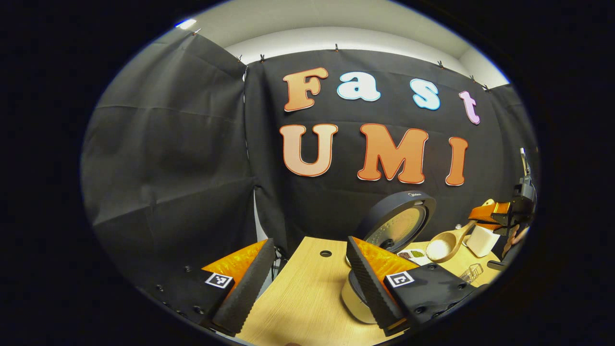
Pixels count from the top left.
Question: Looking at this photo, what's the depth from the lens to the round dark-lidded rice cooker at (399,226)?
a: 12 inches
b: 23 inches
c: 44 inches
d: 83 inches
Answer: a

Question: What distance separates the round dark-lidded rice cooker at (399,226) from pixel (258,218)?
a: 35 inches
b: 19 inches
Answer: a

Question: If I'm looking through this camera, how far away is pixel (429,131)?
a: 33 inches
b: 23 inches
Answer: b

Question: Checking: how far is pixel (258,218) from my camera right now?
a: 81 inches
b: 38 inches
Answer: b

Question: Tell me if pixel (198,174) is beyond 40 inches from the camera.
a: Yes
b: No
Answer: b

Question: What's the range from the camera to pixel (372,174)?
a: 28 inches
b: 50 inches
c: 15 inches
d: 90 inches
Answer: a

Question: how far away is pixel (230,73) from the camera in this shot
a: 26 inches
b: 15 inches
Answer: a

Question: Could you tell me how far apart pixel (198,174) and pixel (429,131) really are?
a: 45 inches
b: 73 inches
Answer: a

